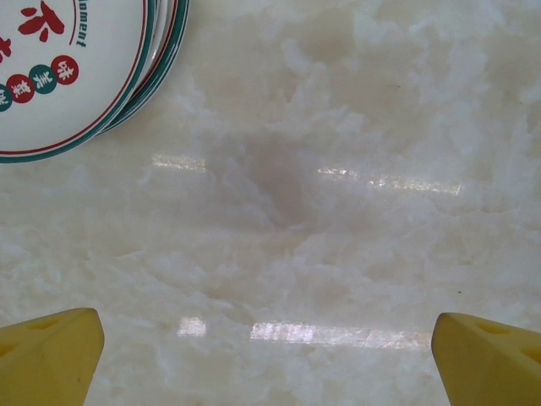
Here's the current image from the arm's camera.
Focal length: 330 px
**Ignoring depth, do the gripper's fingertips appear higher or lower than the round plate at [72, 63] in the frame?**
Lower

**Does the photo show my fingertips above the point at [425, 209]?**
No

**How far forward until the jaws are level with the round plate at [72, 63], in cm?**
14.2 cm

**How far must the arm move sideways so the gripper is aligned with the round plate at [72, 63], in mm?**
Left 116 mm

